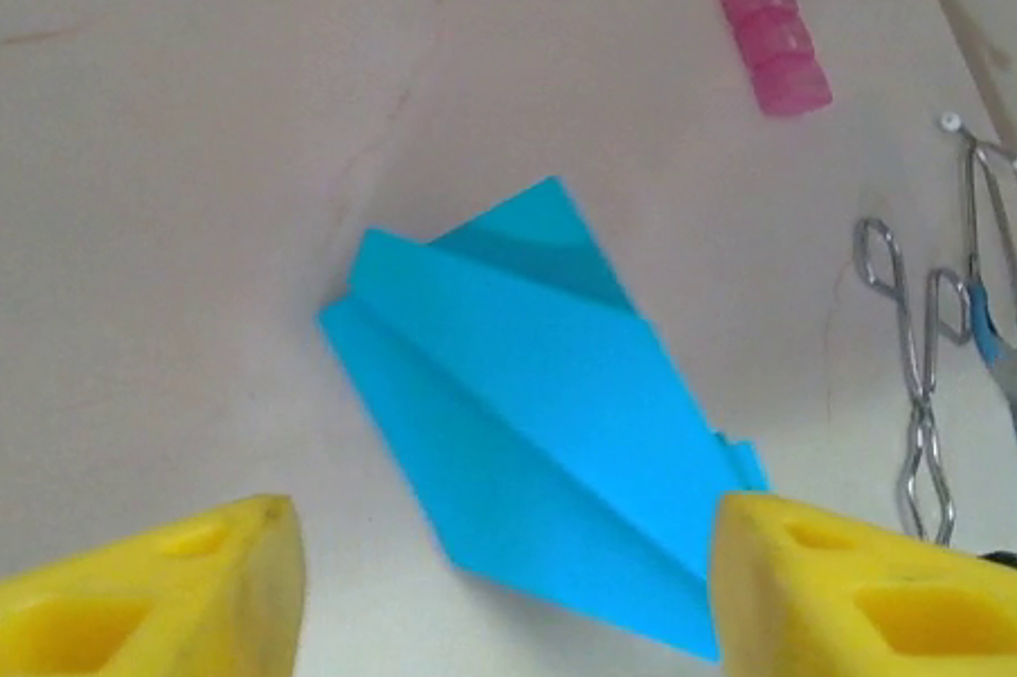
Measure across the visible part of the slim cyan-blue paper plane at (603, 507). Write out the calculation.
Real size: about 15.7 cm
Edge pixels: (412, 241), (713, 659)
Apparent size = sqrt((713 - 412)^2 + (659 - 241)^2) = 515 px
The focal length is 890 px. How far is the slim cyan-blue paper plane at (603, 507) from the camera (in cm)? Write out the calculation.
Depth = focal length * real size / apparent size = 890 * 15.7 / 515 = 27.1 cm
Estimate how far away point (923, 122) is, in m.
0.599
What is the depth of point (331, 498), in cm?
28.4
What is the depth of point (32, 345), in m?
0.252
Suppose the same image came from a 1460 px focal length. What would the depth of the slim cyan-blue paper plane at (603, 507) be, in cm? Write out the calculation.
Depth = focal length * real size / apparent size = 1460 * 15.7 / 515 = 44.5 cm
